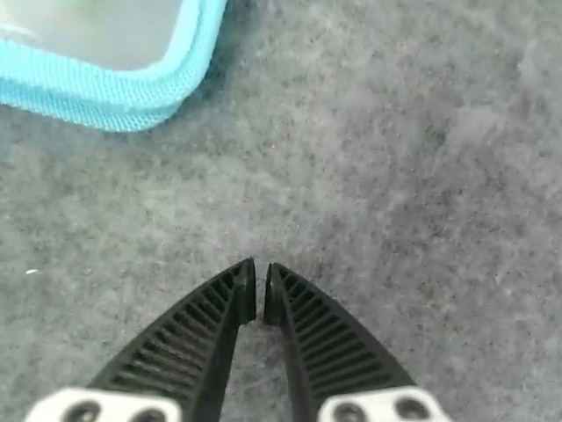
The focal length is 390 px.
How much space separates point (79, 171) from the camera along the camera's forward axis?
0.150 meters

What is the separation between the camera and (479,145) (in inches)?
6.68

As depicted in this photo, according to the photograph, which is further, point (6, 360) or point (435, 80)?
point (435, 80)

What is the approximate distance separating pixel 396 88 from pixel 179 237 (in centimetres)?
10.9

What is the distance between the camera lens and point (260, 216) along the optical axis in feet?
0.512

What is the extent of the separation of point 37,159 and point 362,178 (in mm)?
125

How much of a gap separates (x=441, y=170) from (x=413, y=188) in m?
0.015

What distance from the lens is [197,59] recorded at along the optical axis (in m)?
0.145

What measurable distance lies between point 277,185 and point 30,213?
0.302ft

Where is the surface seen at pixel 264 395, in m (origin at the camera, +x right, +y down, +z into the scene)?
(-0.009, 0.069, 0.149)

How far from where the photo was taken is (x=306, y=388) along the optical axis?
0.083 m

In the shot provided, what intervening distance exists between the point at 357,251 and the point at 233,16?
109mm

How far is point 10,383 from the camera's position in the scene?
0.139 m

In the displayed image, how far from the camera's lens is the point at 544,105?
0.575 ft

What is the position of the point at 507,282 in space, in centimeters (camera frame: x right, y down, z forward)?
(9.0, 3.0, 16.5)

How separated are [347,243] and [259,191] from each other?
0.041 metres

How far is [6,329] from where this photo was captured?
0.140m

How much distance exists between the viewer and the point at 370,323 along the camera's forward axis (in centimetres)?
15.8

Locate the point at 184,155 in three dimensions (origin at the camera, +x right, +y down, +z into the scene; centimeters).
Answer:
(-4.1, -2.2, 15.5)
